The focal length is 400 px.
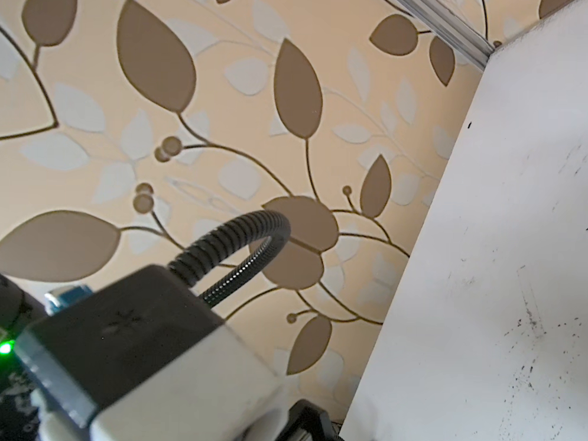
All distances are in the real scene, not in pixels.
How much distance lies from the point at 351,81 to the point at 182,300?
2.280 feet

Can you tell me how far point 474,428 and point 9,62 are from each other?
0.731 m

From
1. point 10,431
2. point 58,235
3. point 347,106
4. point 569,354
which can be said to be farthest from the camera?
point 347,106

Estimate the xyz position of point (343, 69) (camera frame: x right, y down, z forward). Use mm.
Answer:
(96, -252, 729)

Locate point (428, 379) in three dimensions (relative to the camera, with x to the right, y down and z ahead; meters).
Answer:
(0.167, 0.186, 0.463)

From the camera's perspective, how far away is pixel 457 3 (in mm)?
691

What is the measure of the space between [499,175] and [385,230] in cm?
27.4

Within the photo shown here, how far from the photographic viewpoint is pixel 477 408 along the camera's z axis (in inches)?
14.21

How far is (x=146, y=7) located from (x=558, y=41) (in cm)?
60.3

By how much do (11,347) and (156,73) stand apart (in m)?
0.595

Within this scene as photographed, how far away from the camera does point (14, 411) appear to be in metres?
0.157

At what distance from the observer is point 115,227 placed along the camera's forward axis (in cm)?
67.9

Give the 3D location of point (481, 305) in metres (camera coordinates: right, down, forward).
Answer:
(0.218, 0.092, 0.422)

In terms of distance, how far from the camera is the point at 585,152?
35.7 cm

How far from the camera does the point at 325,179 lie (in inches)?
28.42

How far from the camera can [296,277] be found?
0.713 m

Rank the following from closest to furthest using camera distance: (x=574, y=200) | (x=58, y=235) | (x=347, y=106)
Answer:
(x=574, y=200) → (x=58, y=235) → (x=347, y=106)

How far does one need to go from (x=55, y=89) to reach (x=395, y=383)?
0.609 meters

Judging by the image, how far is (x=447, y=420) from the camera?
0.398 m

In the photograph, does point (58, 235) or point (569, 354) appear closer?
point (569, 354)

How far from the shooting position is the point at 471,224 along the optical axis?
51.1 centimetres

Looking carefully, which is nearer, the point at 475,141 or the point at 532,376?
the point at 532,376
